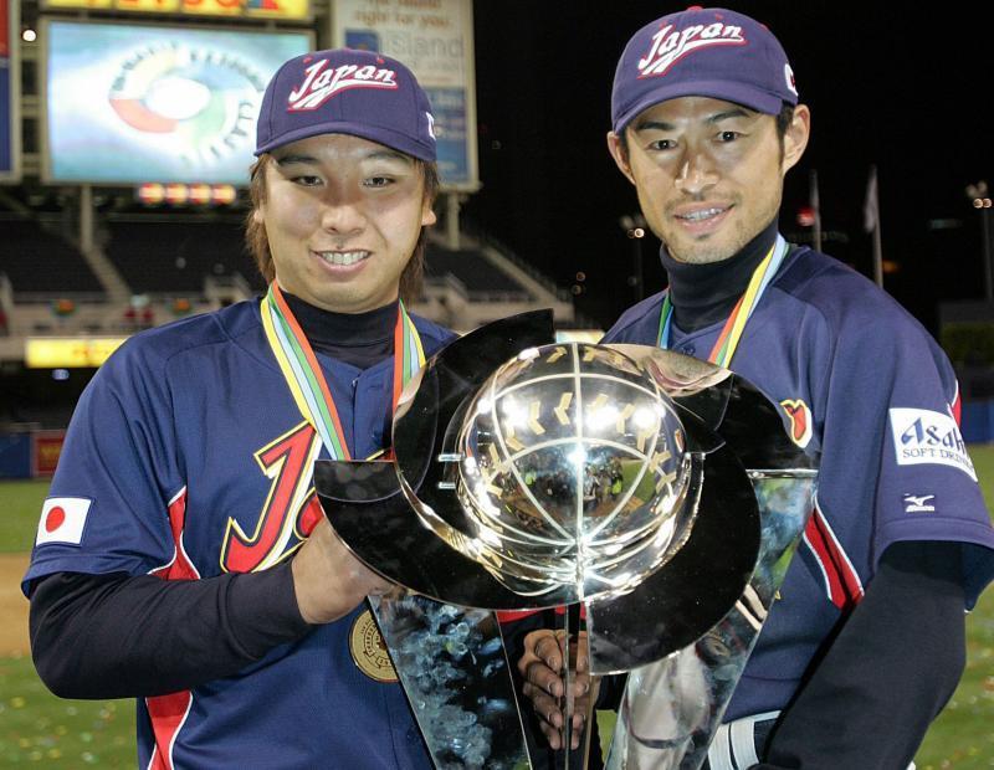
the trophy bowl z distance from camera:
143 cm.
the medal ribbon at (312,373) camera range:
194 cm.
sensor-to-gold medal distance:
185 cm.
